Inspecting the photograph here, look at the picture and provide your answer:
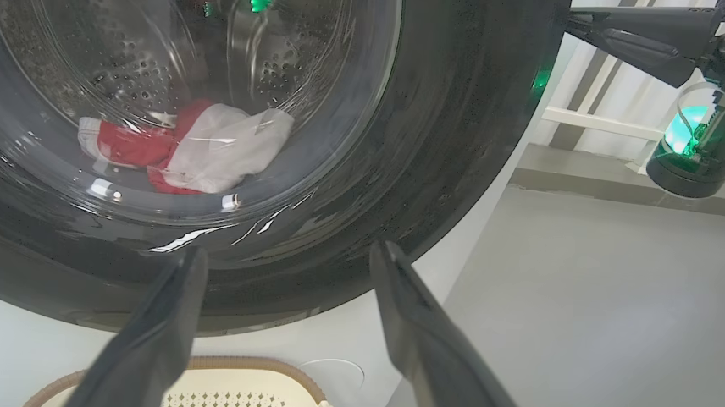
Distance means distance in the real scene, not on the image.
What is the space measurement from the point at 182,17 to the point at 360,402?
19.77 inches

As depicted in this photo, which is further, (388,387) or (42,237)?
(388,387)

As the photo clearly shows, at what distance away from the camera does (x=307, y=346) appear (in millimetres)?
461

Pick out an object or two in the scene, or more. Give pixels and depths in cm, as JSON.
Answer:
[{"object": "clothes", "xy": [183, 154], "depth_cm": 37.6}, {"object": "washing machine door", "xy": [481, 99], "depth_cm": 29.0}]

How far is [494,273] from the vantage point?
1014 millimetres

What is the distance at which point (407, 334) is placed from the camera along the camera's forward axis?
0.261ft

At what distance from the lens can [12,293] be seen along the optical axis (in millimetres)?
291

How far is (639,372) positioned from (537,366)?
23.1 centimetres

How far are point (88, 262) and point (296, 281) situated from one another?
0.564 ft

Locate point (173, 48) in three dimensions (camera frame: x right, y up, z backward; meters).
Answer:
(-0.163, 0.134, -0.341)

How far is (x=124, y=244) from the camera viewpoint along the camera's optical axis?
12.64 inches

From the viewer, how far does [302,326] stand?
43.9 cm

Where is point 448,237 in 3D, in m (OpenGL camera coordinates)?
(0.082, -0.034, -0.419)

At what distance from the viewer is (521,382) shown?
742mm

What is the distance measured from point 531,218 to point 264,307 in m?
1.153

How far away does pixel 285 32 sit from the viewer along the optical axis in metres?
0.342

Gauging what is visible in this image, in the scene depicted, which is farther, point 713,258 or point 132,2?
point 713,258

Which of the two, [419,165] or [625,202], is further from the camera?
[625,202]
